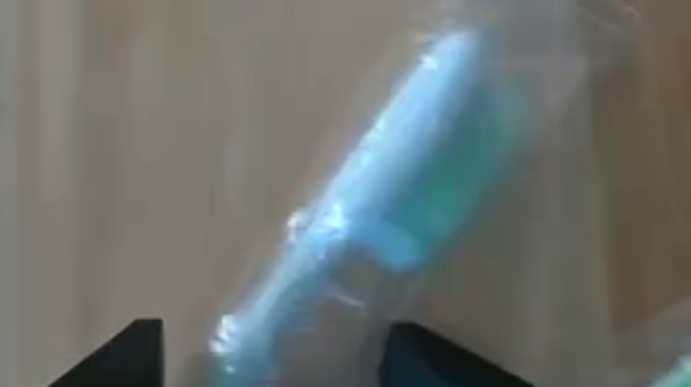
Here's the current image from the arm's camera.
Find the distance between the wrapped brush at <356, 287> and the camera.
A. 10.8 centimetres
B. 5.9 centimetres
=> A.
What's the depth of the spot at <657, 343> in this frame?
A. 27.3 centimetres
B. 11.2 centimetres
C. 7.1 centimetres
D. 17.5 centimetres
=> B.
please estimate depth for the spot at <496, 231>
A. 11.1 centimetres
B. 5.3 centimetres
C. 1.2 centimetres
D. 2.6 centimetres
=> A.
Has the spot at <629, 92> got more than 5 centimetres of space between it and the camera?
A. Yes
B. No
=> A.
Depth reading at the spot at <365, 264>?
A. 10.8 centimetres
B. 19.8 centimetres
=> A.
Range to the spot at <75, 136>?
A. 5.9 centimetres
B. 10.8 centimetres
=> B.
